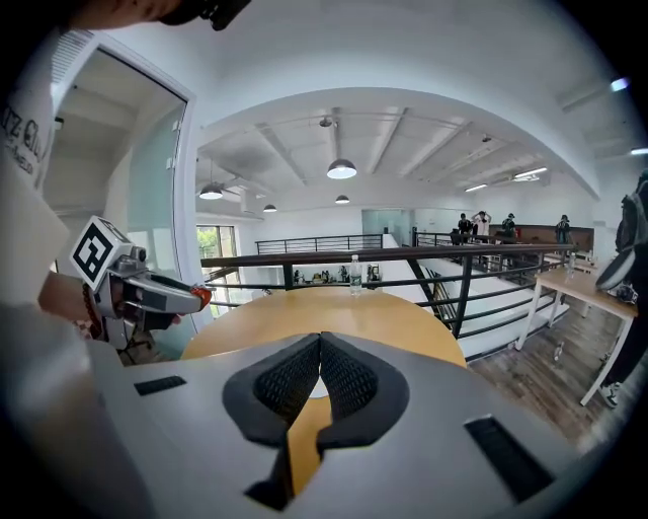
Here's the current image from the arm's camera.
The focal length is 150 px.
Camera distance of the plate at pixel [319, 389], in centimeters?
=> about 30.1 cm
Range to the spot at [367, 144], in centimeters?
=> about 391.3 cm
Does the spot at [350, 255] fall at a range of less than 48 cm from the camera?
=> no
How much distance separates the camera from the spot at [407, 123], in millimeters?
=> about 2721 mm
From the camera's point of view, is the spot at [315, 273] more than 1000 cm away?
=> no
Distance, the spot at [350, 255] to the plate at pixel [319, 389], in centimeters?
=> about 79.4 cm
